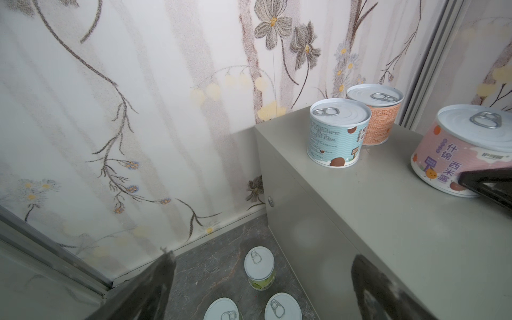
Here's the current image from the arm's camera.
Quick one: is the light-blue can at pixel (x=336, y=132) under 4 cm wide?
no

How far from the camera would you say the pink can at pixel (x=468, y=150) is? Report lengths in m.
0.165 m, roughly.

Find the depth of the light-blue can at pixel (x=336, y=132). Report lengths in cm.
21.4 cm.

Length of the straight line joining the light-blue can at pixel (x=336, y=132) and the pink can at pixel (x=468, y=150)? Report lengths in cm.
I get 11.5 cm.

